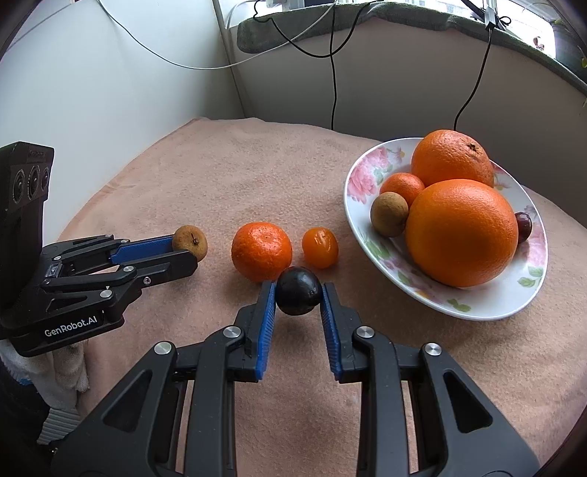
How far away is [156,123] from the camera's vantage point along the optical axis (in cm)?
34.3

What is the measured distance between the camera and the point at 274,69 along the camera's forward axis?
37.3 centimetres

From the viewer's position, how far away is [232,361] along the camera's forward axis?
67 millimetres

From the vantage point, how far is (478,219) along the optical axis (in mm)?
84

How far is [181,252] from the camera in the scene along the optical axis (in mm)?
135

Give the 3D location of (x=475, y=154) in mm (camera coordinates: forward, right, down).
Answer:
(117, 132, -60)

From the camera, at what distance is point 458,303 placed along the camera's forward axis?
3.72 inches

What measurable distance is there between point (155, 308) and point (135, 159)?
33.2 cm

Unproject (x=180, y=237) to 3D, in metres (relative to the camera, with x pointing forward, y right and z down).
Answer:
(0.146, -0.079, 0.000)

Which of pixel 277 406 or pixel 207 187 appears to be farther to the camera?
pixel 207 187

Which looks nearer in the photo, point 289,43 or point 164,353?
point 164,353

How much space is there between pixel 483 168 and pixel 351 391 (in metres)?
0.170

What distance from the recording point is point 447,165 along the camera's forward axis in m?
0.126

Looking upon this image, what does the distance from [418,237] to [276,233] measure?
0.087 meters

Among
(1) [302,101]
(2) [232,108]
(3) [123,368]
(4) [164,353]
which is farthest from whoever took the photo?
(2) [232,108]

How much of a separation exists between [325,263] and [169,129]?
0.426 meters

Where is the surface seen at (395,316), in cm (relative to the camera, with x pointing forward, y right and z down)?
(12.3, 6.2, 4.8)

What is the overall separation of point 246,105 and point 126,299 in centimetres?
54.2

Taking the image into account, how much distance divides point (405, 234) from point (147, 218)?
0.845 ft

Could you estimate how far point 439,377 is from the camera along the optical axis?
0.164 ft

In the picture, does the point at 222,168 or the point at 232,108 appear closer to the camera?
the point at 222,168

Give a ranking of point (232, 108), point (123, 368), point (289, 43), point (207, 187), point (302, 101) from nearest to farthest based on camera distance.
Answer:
point (123, 368) → point (207, 187) → point (289, 43) → point (302, 101) → point (232, 108)

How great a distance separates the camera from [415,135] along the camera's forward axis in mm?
324
